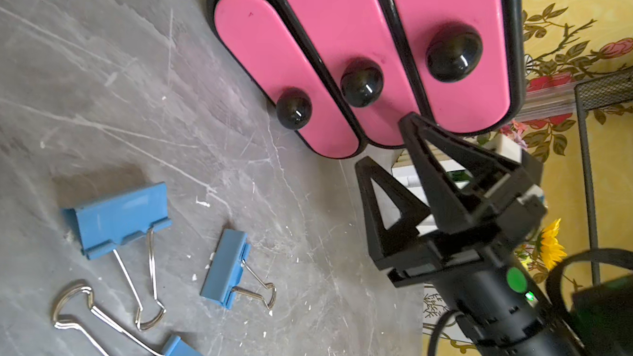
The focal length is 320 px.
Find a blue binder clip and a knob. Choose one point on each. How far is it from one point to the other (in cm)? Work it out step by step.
Blue binder clip: at (121, 218), depth ≈ 16.8 cm
Knob: at (456, 48), depth ≈ 18.7 cm
Gap across the image ≈ 21.1 cm
Depth gap = 18.7 - 16.8 = 1.9 cm
Distance = √(gap across the image² + depth gap²) = √(21.1² + 1.9²) = 21.2 cm
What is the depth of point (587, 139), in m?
0.609
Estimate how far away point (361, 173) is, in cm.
28.1
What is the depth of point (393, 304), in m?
0.539
